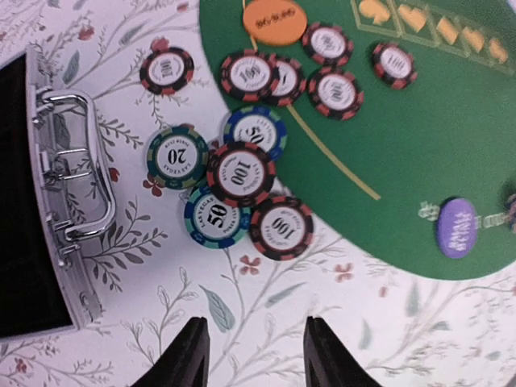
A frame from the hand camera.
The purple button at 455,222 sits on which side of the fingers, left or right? right
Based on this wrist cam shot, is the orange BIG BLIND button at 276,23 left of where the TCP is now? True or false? false
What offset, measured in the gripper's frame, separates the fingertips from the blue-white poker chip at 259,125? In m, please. 0.001m right, 0.051m up, 0.110m forward
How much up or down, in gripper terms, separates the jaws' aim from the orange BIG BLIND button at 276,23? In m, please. 0.122m up
